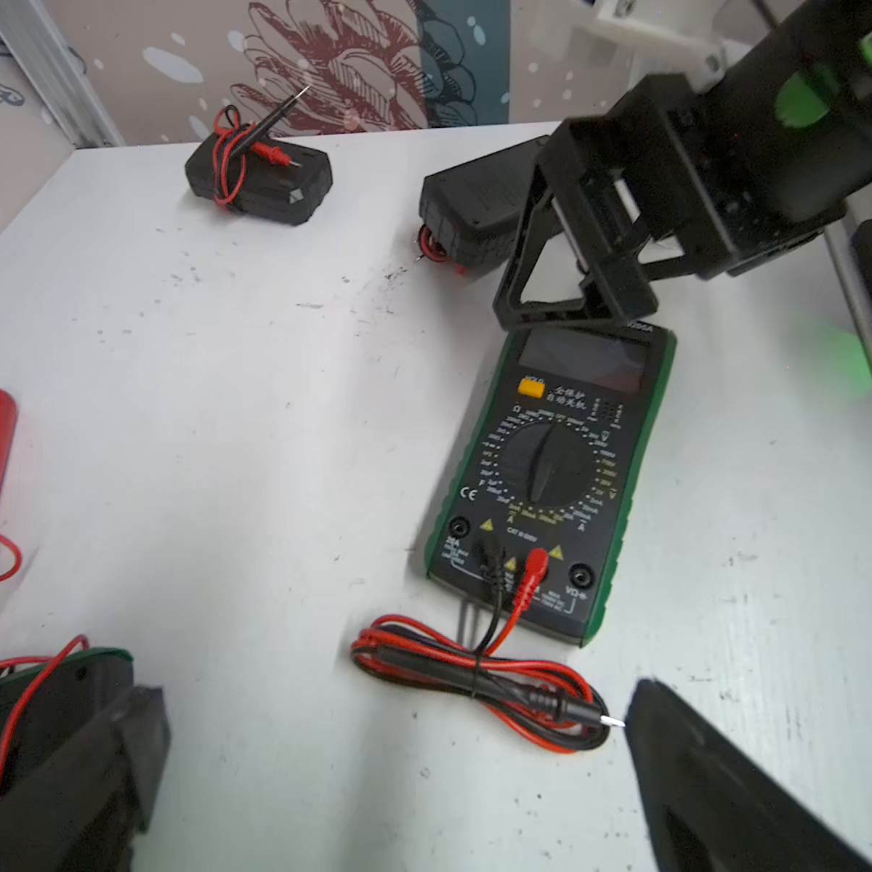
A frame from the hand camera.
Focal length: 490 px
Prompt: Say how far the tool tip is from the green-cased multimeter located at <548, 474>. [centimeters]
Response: 15.7 cm from the fingertips.

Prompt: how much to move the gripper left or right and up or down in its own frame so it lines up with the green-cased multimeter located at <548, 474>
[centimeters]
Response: You'd move 7.2 cm to the right and 3.5 cm down.

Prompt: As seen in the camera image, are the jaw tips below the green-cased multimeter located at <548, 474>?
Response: Yes.

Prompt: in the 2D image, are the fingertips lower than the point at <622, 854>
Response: No.

